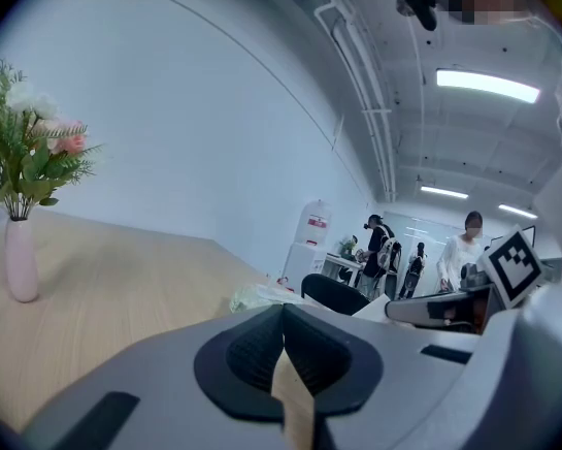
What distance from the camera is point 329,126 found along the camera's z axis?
5.520 ft

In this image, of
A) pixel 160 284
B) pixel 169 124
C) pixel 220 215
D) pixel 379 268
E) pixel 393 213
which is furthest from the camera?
pixel 393 213

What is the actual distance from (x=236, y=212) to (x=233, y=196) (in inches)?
4.29

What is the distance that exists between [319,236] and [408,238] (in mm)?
4009

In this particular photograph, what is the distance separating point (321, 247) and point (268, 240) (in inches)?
21.81

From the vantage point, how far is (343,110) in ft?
6.21

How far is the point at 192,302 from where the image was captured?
0.929 ft

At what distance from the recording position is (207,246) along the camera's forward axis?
0.76 metres

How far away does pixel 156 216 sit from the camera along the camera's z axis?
682mm

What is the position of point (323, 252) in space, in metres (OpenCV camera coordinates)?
(0.425, 0.274, 1.509)

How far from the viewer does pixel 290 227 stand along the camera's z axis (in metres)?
1.50

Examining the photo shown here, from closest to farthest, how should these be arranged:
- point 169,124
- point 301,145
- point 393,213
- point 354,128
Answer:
point 169,124 < point 301,145 < point 354,128 < point 393,213

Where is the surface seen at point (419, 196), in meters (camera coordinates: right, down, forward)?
(4.148, -0.901, 3.720)

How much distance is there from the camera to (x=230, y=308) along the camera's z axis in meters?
0.31

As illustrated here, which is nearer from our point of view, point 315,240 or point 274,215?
point 274,215

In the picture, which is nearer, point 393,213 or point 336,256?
point 336,256

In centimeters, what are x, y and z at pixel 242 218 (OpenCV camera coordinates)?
(-27.3, -4.9, 109.3)

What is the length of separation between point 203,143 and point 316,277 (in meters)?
0.97

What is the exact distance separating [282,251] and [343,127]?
1961 millimetres

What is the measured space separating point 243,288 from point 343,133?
241.9cm

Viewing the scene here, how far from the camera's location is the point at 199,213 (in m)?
0.86

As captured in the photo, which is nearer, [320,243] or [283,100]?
[283,100]

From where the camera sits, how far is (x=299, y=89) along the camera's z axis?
1.21m
